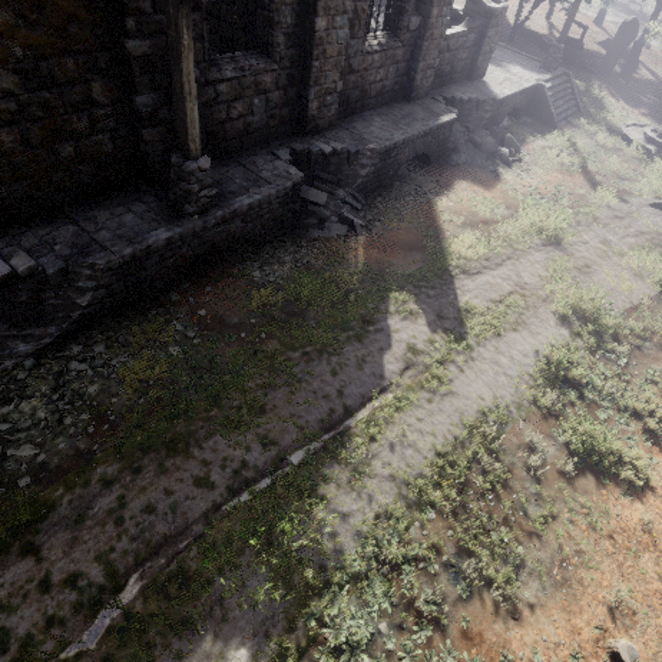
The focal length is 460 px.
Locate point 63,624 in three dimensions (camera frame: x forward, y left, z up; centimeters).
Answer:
(610, 310, -342)

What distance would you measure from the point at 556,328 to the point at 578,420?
2.61 m

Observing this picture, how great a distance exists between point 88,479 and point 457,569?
5.58 meters

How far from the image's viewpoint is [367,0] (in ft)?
38.2

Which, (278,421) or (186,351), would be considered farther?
(186,351)

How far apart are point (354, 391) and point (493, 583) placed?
3789 mm

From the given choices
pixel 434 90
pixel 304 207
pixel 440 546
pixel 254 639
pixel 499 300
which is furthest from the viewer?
pixel 434 90

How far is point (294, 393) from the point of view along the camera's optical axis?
8615 mm

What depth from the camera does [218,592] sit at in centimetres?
647

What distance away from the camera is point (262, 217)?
10687mm

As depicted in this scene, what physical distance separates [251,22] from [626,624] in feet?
50.7

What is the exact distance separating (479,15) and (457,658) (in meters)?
20.1

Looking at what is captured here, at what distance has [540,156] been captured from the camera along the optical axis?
17.7 metres

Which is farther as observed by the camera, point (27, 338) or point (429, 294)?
point (429, 294)

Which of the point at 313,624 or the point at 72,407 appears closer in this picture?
the point at 313,624

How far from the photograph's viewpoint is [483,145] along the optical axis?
16.7 metres

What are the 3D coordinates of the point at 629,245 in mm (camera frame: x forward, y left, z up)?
(14311, -10087, 2883)

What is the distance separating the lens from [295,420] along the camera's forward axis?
27.2 ft

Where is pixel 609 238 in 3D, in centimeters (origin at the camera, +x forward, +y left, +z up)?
(1441, -945, 314)

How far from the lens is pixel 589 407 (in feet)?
31.2

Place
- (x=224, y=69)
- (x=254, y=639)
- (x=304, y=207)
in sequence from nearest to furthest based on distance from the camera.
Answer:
(x=254, y=639), (x=224, y=69), (x=304, y=207)

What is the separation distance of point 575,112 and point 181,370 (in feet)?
77.5

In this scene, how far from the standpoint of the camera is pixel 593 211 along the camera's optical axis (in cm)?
1543
